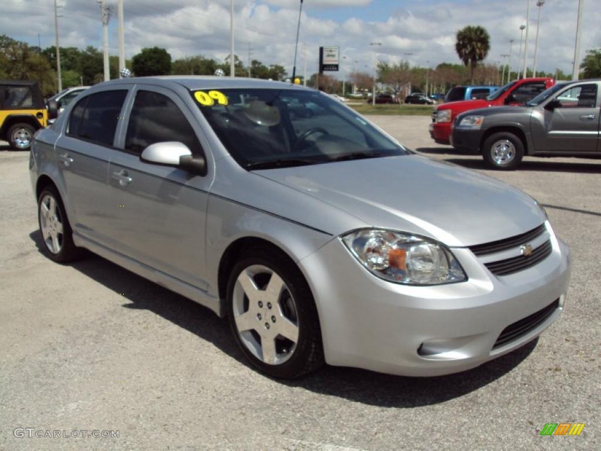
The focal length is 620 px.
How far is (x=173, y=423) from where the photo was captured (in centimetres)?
302

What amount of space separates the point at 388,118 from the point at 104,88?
31.6 meters

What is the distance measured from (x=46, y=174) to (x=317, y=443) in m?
3.84

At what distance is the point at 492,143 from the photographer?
39.6 ft

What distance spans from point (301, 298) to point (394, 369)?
0.57m

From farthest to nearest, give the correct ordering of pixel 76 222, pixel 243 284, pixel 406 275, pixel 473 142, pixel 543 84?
pixel 543 84 > pixel 473 142 > pixel 76 222 > pixel 243 284 > pixel 406 275

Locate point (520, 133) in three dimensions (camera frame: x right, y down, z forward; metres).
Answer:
(4.23, -1.78, 11.95)

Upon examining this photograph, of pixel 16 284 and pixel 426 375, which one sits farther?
pixel 16 284

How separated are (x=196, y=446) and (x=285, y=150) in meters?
1.87

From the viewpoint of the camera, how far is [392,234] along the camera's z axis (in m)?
2.96

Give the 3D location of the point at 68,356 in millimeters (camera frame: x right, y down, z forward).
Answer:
(-1407, 794, 3779)

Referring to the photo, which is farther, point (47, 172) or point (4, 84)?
point (4, 84)

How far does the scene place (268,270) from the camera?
10.9ft

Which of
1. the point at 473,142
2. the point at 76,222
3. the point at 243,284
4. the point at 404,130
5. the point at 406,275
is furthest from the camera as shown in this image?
the point at 404,130

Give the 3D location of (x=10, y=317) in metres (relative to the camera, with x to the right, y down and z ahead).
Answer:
(-2.07, 0.66, 4.45)

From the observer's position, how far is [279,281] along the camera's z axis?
326 cm

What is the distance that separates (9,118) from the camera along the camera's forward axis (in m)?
16.5

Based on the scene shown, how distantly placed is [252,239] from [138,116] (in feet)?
5.48

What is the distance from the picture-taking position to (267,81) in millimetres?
4852

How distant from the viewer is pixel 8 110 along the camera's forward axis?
647 inches

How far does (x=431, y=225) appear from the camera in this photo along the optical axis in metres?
3.01

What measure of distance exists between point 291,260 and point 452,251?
808mm

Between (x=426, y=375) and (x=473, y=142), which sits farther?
(x=473, y=142)
